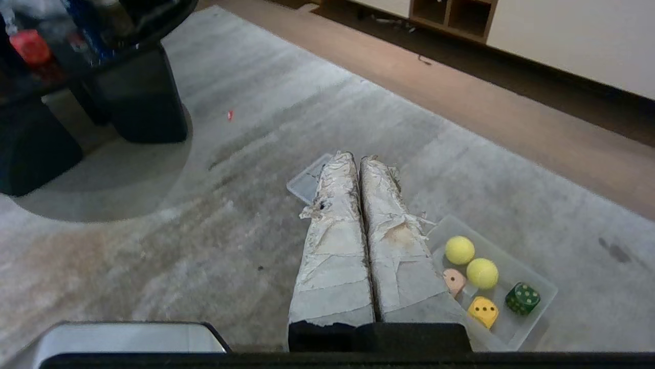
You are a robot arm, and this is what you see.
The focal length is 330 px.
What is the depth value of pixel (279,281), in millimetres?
Roughly 786 mm.
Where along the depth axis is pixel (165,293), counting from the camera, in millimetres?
The depth is 788 mm.
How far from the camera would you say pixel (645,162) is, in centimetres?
It's roughly 96.0 cm from the lens.
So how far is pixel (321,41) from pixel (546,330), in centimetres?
About 146.0 cm.
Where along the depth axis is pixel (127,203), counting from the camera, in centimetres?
Roughly 98.3 cm from the viewpoint.
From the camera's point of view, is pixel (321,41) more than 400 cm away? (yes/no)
no
